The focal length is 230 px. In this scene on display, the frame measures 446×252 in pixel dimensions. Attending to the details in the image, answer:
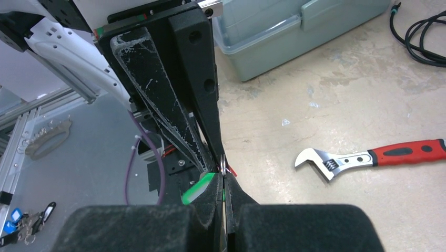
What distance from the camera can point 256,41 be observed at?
1.507ft

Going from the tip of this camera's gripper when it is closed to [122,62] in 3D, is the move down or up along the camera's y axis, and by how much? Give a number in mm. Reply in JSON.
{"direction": "up", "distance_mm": 62}

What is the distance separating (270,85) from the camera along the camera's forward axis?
1.747 ft

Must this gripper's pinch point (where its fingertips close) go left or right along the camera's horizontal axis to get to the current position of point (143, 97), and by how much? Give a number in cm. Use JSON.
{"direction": "left", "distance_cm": 5.1}

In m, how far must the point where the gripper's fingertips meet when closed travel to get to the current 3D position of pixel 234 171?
0.302

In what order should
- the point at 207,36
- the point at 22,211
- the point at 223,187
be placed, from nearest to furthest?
1. the point at 223,187
2. the point at 207,36
3. the point at 22,211

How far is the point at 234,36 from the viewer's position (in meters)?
0.453

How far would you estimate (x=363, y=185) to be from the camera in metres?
0.364

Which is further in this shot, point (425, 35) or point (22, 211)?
point (22, 211)

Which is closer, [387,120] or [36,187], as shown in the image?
[387,120]

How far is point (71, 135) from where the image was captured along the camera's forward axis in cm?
63.6

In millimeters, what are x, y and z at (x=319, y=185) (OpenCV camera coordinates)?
(156, 96, 384)

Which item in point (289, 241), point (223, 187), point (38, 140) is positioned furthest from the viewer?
point (38, 140)

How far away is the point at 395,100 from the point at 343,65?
0.130 metres

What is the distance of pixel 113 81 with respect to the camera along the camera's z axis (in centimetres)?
39.0

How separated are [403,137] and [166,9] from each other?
16.89 inches

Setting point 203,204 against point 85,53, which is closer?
point 203,204

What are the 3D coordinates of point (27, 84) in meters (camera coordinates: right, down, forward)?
(-0.731, -0.163, 0.829)

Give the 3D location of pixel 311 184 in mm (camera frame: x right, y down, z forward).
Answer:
(144, 95, 389)

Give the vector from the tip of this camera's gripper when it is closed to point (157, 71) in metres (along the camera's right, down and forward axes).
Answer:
(-0.038, -0.060, -0.016)

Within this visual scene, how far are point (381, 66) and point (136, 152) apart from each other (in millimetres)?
571

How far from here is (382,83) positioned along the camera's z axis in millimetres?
451

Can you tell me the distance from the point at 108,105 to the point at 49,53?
292 mm

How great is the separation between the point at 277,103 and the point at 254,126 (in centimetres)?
7.2

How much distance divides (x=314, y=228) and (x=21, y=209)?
2.432 ft

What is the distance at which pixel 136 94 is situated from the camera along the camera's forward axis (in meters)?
0.166

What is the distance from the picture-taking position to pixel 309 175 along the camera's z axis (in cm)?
39.7
